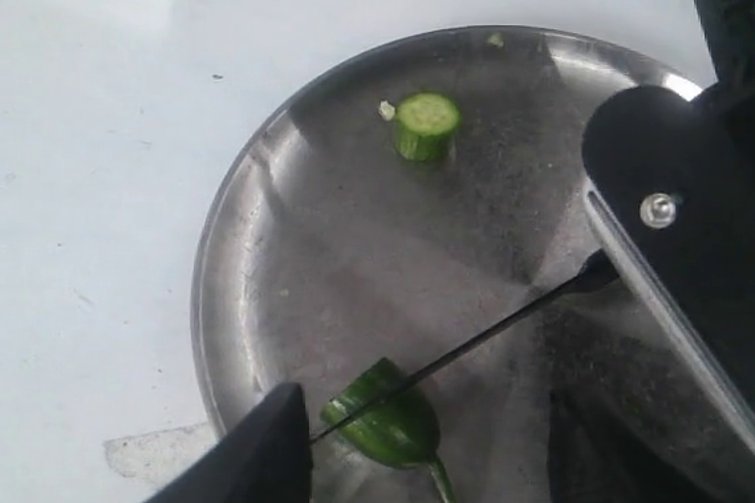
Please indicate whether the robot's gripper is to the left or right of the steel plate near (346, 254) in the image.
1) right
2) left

1)

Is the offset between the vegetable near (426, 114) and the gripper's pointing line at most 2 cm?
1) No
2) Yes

1)

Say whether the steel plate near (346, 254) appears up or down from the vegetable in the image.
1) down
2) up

1)

